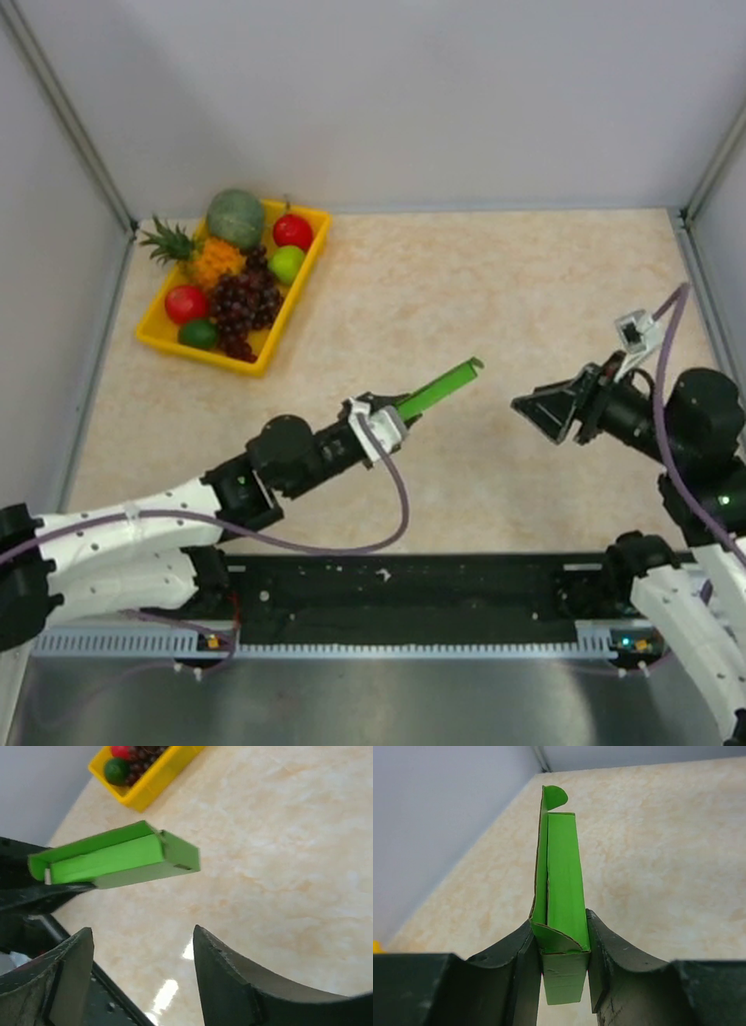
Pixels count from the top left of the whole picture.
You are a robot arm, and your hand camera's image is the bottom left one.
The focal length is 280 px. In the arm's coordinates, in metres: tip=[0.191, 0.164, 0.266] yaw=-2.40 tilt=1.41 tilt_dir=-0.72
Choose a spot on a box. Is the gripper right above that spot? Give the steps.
Box: at (122, 858)
Where the gripper would land: (258, 997)
Gap right in the picture ≈ -0.040 m
Gap up in the picture ≈ 0.082 m
Picture right, in the arm's axes = (cos(yaw), sin(yaw)) = (cos(-2.40), sin(-2.40)) = (-0.737, -0.675)
Picture up, in the arm's axes = (-sin(yaw), cos(yaw)) = (0.675, -0.737)
Move = gap right × picture right + gap up × picture up = -0.040 × (-0.737, -0.675) + 0.082 × (0.675, -0.737) = (0.085, -0.033) m
Target = tip + move = (0.191, 0.164) + (0.085, -0.033) = (0.276, 0.131) m
Distance to move = √(0.085² + (-0.033)²) = 0.091 m
Lined up (within 0.02 m)? 0.091 ≥ 0.02, so no
